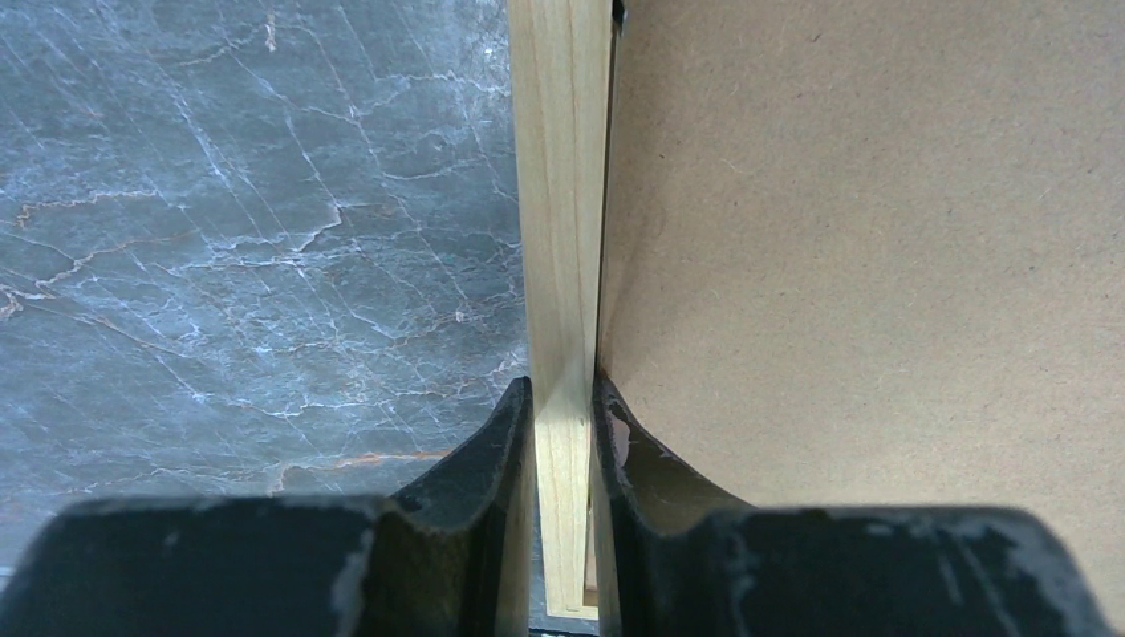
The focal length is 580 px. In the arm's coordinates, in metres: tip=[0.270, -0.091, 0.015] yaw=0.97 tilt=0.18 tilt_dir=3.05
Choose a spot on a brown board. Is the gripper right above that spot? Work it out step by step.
Brown board: pixel (861, 345)
Spot straight below the gripper: (564, 391)
Offset right in the image ≈ 0.069 m
Offset up in the image ≈ 0.022 m
Image right, in the arm's axes = (cos(yaw), sin(yaw)) = (cos(0.97), sin(0.97)) = (0.565, 0.825)
Image up, in the arm's axes = (-sin(yaw), cos(yaw)) = (-0.825, 0.565)
Move = offset right × image right + offset up × image up = 0.069 × (0.565, 0.825) + 0.022 × (-0.825, 0.565) = (0.021, 0.069) m
New position = tip + move = (0.270, -0.091) + (0.021, 0.069) = (0.291, -0.022) m
Distance to move = √(0.021² + 0.069²) = 0.072 m
Lined up (within 0.02 m)? 0.072 ≥ 0.02, so no
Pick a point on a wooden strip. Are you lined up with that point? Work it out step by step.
Wooden strip: pixel (560, 32)
Spot straight below the gripper: (564, 391)
Offset right in the image ≈ 0.000 m
Offset up in the image ≈ 0.086 m
Image right, in the arm's axes = (cos(yaw), sin(yaw)) = (cos(0.97), sin(0.97)) = (0.565, 0.825)
Image up, in the arm's axes = (-sin(yaw), cos(yaw)) = (-0.825, 0.565)
Move = offset right × image right + offset up × image up = 0.000 × (0.565, 0.825) + 0.086 × (-0.825, 0.565) = (-0.071, 0.049) m
New position = tip + move = (0.270, -0.091) + (-0.071, 0.049) = (0.199, -0.042) m
Distance to move = √((-0.071)² + 0.049²) = 0.086 m
Lined up (within 0.02 m)? 0.086 ≥ 0.02, so no
